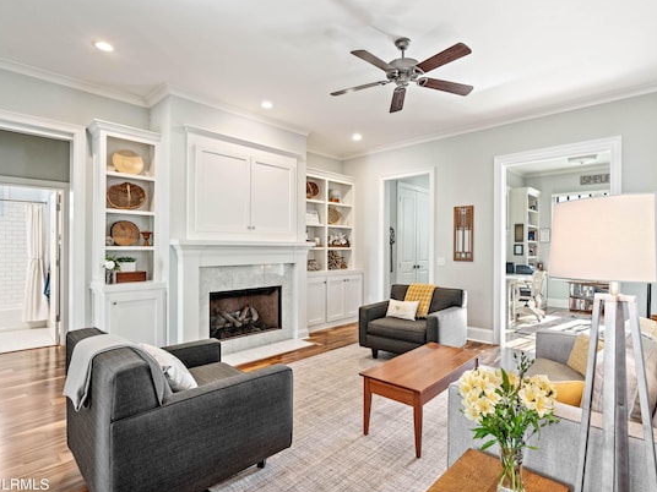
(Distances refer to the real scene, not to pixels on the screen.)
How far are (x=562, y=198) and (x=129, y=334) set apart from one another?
8.04m

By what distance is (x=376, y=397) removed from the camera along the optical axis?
3.17 m

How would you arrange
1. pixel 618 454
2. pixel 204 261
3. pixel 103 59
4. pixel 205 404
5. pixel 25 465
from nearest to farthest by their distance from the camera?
1. pixel 618 454
2. pixel 205 404
3. pixel 25 465
4. pixel 103 59
5. pixel 204 261

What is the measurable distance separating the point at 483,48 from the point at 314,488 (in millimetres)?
3477

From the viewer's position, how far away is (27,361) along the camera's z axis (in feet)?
14.0

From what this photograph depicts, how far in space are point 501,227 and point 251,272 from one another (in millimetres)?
3312

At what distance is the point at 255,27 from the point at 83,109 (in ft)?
7.61

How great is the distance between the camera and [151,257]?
4388 millimetres

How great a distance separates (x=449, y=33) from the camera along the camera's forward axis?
2.88m

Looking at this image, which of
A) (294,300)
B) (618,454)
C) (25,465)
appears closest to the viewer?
(618,454)

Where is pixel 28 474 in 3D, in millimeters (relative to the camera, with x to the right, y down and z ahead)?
(-1720, 1317, 2207)

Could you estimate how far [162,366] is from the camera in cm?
195

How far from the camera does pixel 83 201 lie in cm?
400

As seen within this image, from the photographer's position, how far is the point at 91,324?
4011mm

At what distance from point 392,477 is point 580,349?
152 centimetres

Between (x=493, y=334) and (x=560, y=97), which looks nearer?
(x=560, y=97)

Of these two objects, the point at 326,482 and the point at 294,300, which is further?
the point at 294,300

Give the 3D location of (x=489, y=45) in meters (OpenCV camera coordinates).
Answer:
(1.35, -1.68, 3.04)

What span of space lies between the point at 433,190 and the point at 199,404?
4564 mm

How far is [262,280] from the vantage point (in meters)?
4.91

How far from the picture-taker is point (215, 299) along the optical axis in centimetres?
468

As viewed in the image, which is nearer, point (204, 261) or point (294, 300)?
point (204, 261)

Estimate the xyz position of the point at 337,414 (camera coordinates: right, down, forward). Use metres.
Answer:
(0.08, 1.32, 2.88)
